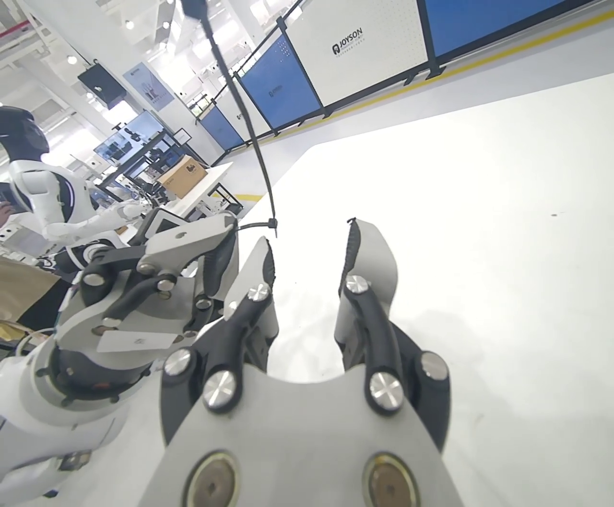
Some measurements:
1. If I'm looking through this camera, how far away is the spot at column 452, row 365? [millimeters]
roughly 167 mm
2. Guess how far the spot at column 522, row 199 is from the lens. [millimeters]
roughly 215 mm
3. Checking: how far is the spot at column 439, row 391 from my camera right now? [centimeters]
roughly 6.2 cm
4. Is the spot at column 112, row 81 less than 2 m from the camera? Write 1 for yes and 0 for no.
0
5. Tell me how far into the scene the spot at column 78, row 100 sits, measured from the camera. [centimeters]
roughly 314.7 cm
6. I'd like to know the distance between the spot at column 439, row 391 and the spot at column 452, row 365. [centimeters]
roughly 13.7 cm
